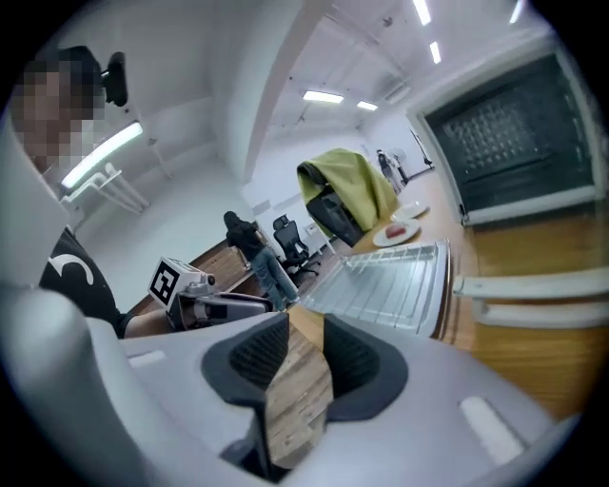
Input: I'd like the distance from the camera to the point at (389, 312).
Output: About 0.203m.
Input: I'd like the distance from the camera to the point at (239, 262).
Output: About 2.408m.
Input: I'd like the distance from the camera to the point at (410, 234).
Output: About 0.342m.
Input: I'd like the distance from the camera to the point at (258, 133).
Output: About 1.471m.
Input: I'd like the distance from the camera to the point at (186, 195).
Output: About 2.084m.
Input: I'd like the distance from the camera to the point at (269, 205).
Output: About 2.750m.
